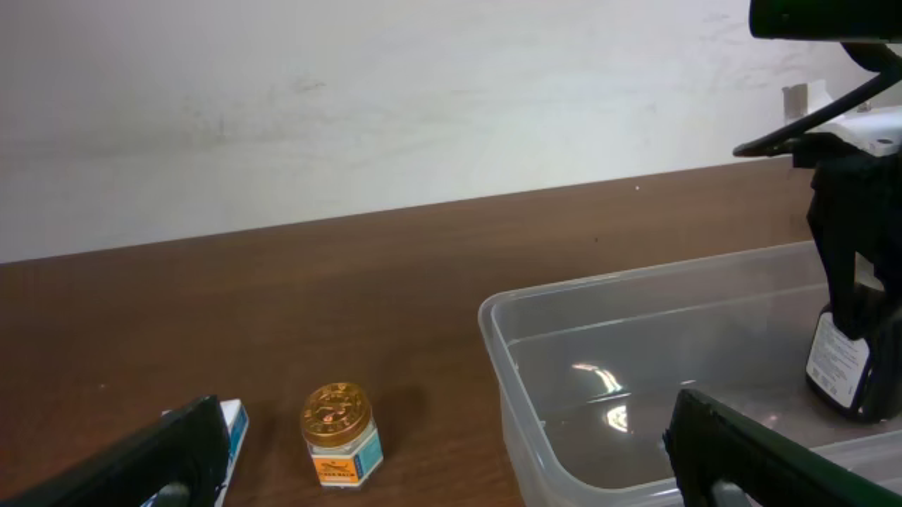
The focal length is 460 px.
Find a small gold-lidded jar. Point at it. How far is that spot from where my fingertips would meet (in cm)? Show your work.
Where the fingertips would meet: pixel (448, 416), depth ≈ 9.5 cm
Small gold-lidded jar: pixel (340, 431), depth ≈ 24.6 cm
Forward = object depth - fingertip depth = 24.6 - 9.5 = 15.1 cm
Right of the fingertips ≈ -6.0 cm
Down from the fingertips ≈ 6.2 cm
Total distance = √(forward² + right² + down²) = √(15.1² + (-6.0)² + 6.2²) = 17.4 cm
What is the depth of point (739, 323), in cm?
30.1
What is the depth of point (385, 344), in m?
0.382
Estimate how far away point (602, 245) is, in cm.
50.2
